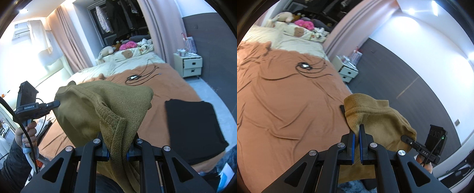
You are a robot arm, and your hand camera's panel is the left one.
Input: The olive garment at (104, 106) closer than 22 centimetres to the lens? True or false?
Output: True
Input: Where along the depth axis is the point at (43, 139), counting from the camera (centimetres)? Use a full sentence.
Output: In camera coordinates, the point at (43, 139) has a depth of 57.5 centimetres.
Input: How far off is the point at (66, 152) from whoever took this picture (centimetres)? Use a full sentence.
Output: The point at (66, 152) appears at a camera distance of 6.1 centimetres.
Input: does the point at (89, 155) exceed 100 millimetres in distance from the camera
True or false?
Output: False
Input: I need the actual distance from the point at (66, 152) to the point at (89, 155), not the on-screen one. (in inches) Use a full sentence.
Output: The distance of the point at (66, 152) from the point at (89, 155) is about 0.8 inches.
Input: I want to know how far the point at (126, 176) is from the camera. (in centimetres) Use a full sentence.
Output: The depth of the point at (126, 176) is 7.8 centimetres.
